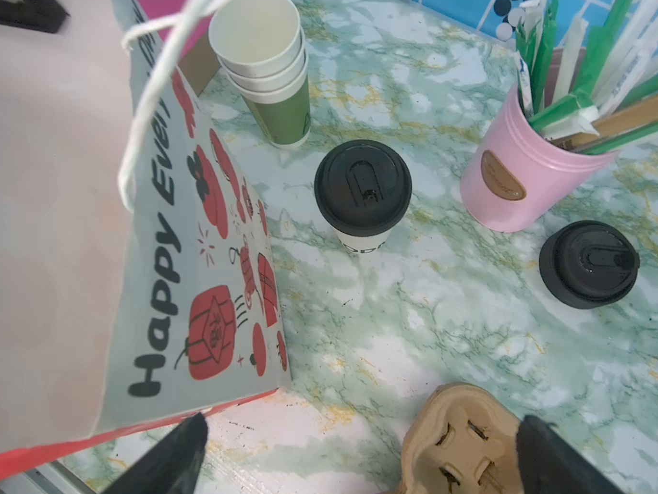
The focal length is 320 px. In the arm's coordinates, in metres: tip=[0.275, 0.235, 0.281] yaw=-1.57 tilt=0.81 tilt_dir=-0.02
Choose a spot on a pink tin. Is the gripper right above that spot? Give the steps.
Pink tin: pixel (516, 179)
Going straight down, the gripper lands at: (346, 393)
Offset right in the image ≈ 0.152 m
Offset up in the image ≈ 0.178 m
Image right, in the arm's axes = (cos(yaw), sin(yaw)) = (cos(-1.57), sin(-1.57)) = (0.001, -1.000)
Image up, in the arm's axes = (-sin(yaw), cos(yaw)) = (1.000, 0.001)
Move = offset right × image right + offset up × image up = 0.152 × (0.001, -1.000) + 0.178 × (1.000, 0.001) = (0.178, -0.152) m
Goal = tip + move = (0.275, 0.235) + (0.178, -0.152) = (0.453, 0.083) m
Length of the move = √(0.178² + (-0.152)²) = 0.234 m
Lined up (within 0.02 m)? 0.234 ≥ 0.02, so no
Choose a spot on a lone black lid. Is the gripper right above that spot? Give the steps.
Lone black lid: pixel (589, 265)
Going straight down, the gripper lands at: (346, 393)
Offset right in the image ≈ 0.259 m
Offset up in the image ≈ 0.125 m
Image right, in the arm's axes = (cos(yaw), sin(yaw)) = (cos(-1.57), sin(-1.57)) = (0.001, -1.000)
Image up, in the arm's axes = (-sin(yaw), cos(yaw)) = (1.000, 0.001)
Move = offset right × image right + offset up × image up = 0.259 × (0.001, -1.000) + 0.125 × (1.000, 0.001) = (0.125, -0.259) m
Goal = tip + move = (0.275, 0.235) + (0.125, -0.259) = (0.400, -0.024) m
Length of the move = √(0.125² + (-0.259)²) = 0.288 m
Lined up (within 0.02 m)? 0.288 ≥ 0.02, so no
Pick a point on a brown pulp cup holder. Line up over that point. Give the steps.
Brown pulp cup holder: pixel (446, 468)
Going straight down, the gripper lands at: (346, 393)
Offset right in the image ≈ 0.090 m
Offset up in the image ≈ -0.056 m
Image right, in the arm's axes = (cos(yaw), sin(yaw)) = (cos(-1.57), sin(-1.57)) = (0.001, -1.000)
Image up, in the arm's axes = (-sin(yaw), cos(yaw)) = (1.000, 0.001)
Move = offset right × image right + offset up × image up = 0.090 × (0.001, -1.000) + (-0.056) × (1.000, 0.001) = (-0.056, -0.090) m
Goal = tip + move = (0.275, 0.235) + (-0.056, -0.090) = (0.219, 0.145) m
Length of the move = √((-0.056)² + (-0.090)²) = 0.106 m
Lined up before the move (within 0.02 m)? 0.106 ≥ 0.02, so no
